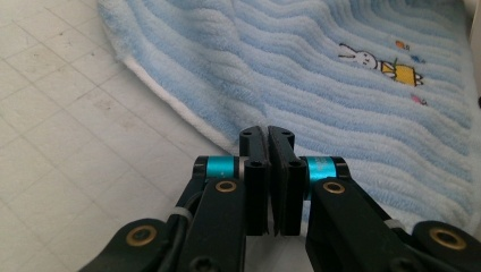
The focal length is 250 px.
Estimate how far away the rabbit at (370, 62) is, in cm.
17.6
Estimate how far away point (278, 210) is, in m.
0.08
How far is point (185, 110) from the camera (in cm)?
11.2
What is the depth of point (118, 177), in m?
0.11
